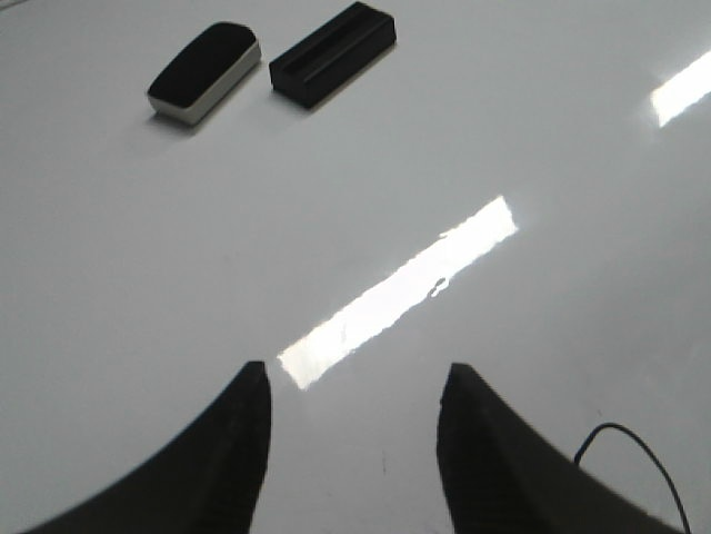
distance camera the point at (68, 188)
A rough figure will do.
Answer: 469 millimeters.
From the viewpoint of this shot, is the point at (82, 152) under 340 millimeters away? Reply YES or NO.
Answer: NO.
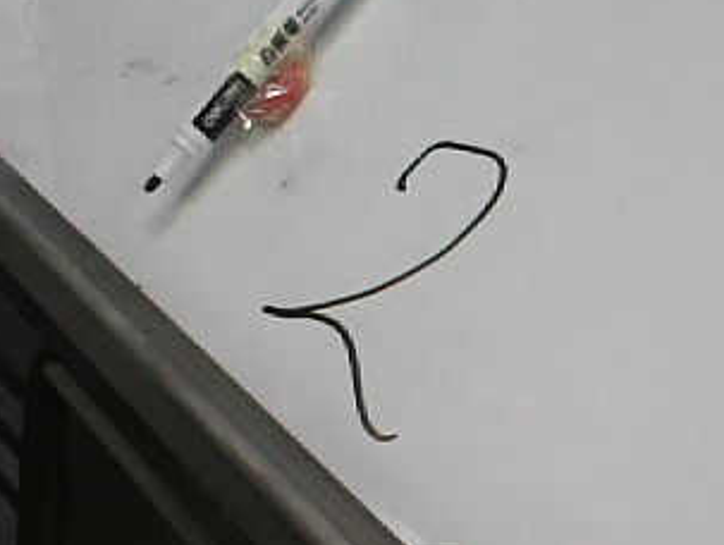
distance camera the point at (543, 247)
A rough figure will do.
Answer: 370 millimeters.
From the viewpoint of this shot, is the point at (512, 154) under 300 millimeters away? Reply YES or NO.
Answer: NO.
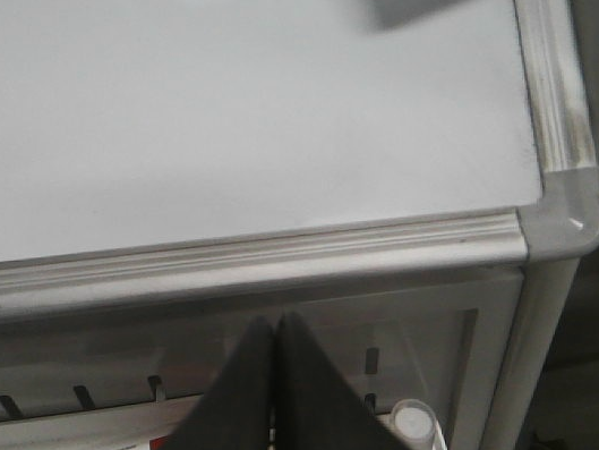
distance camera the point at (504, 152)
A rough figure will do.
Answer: 206 millimeters.
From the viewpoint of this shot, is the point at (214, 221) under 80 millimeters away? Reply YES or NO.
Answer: NO.
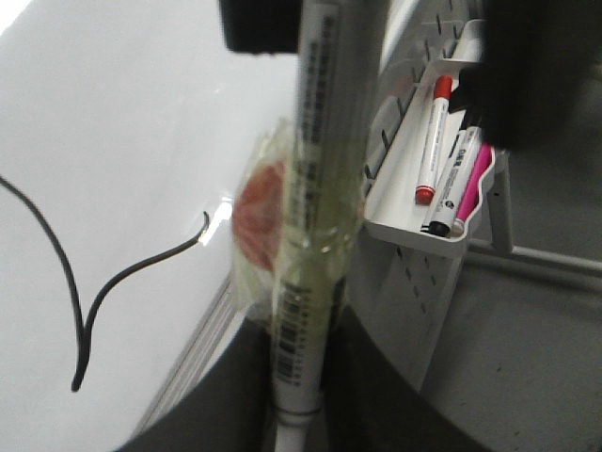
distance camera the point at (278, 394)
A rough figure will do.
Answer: 96 millimeters.
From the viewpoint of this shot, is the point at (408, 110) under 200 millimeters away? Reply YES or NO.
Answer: NO.
